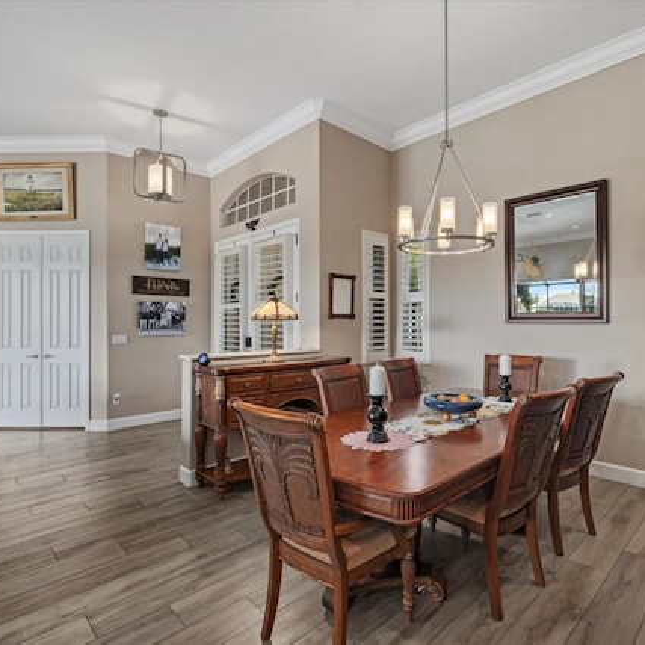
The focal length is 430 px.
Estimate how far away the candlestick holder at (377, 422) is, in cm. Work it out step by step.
Opposite edges: (376, 395), (378, 444)
Real size: about 22.6 cm
Apparent size = sqrt((378 - 376)^2 + (444 - 395)^2) = 49 px
Depth = focal length * real size / apparent size = 430 * 22.6 / 49 = 198.3 cm
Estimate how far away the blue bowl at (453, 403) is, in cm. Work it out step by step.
Opposite edges: (423, 402), (482, 405)
Real size: about 33.8 cm
Apparent size = sqrt((482 - 423)^2 + (405 - 402)^2) = 59 px
Depth = focal length * real size / apparent size = 430 * 33.8 / 59 = 246.3 cm
